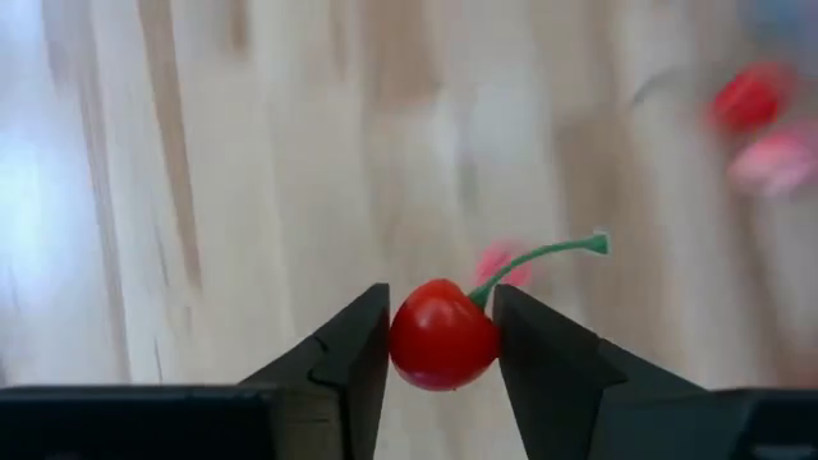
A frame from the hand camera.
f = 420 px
Q1. Find a red cherry and give the pixel.
A1. (442, 335)

